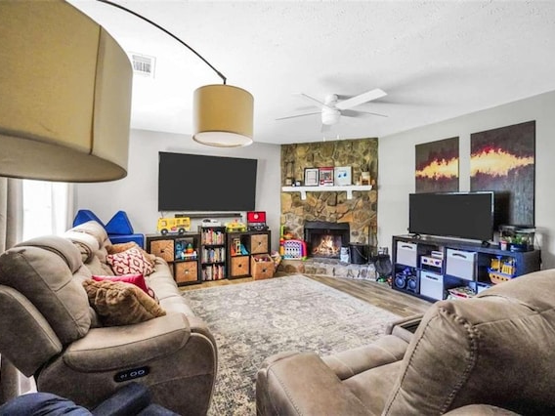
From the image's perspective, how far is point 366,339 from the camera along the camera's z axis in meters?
2.51

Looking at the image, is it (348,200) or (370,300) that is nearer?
(370,300)

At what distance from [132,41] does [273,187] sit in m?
3.60

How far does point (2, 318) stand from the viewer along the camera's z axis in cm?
106

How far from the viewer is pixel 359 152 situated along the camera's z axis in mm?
4930

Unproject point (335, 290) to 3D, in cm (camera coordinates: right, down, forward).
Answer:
(81, 116, 385)

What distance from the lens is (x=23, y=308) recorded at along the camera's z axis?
1.10m

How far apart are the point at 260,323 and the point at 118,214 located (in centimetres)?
262

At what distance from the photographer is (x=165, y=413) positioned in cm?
101

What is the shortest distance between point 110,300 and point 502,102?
4.27 metres

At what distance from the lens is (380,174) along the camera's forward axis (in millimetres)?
4818

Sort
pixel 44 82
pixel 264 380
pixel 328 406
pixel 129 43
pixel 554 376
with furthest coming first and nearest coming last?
1. pixel 129 43
2. pixel 264 380
3. pixel 328 406
4. pixel 554 376
5. pixel 44 82

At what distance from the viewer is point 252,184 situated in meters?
4.94

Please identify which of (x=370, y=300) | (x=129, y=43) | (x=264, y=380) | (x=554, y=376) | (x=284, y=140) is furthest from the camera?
(x=284, y=140)

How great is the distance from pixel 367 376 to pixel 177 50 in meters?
2.40

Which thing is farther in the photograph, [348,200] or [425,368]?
[348,200]

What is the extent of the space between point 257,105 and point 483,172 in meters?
2.92

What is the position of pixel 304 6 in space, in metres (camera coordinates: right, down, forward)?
(0.16, -1.19, 1.60)

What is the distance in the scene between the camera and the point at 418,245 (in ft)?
12.4

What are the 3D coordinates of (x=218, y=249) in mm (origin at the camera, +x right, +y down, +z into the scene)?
(-1007, 703, 4539)

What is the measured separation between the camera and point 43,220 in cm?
269

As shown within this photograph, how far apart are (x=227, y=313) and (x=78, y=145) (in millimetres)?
2945

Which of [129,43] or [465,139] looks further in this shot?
[465,139]
